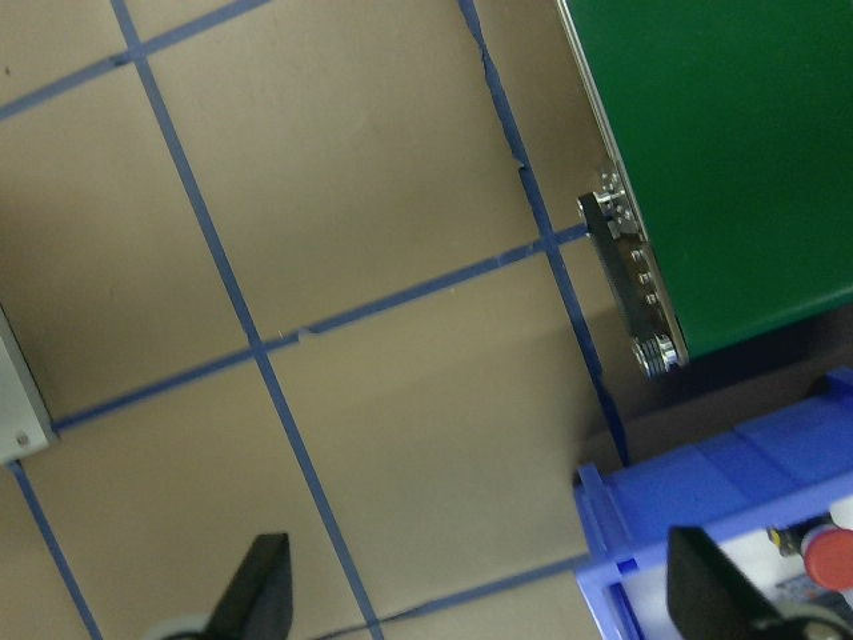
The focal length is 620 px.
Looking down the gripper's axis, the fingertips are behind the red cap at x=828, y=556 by 0.212 metres.
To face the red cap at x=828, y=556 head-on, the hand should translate 0.235 metres to the right and 0.113 metres down.
